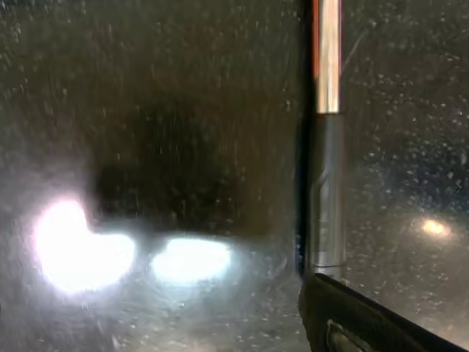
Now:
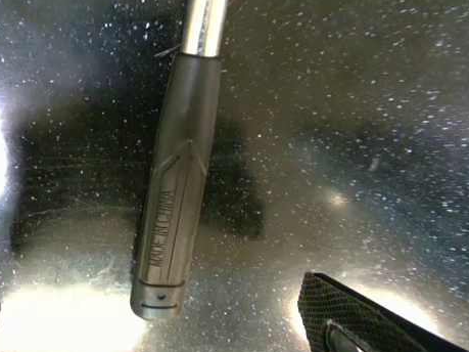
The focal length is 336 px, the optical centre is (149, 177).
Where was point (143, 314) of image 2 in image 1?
hidden
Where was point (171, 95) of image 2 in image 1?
[313, 139]
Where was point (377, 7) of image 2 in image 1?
[431, 62]
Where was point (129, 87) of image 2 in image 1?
[284, 139]
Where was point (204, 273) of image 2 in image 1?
[356, 256]
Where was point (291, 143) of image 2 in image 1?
[396, 154]
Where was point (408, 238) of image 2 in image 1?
out of view
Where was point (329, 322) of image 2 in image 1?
on the gripper
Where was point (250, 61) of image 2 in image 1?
[356, 110]
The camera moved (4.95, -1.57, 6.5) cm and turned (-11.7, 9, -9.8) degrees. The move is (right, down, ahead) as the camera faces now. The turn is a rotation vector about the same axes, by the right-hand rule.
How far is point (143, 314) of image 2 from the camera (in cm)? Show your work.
Match in image 1: hidden, so can't triangulate
Depth ≈ 10.5 cm
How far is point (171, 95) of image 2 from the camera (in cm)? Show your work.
Match in image 1: (313, 139)
Lens distortion: small
With the camera's turn undone = (313, 139) rotated by (11.7, -9, 9.8) degrees = (266, 96)
Shift in x = 266 - 171 = 95 px
Pixels from centre = 266 - 149 = 117 px
Depth = (focal length * move right - pixels from centre * move ahead) / shift = (336 * 4.95 - 117 * 6.5) / 95 = (1663.2 - 760.5) / 95 = 902.7 / 95 = 9.5 cm
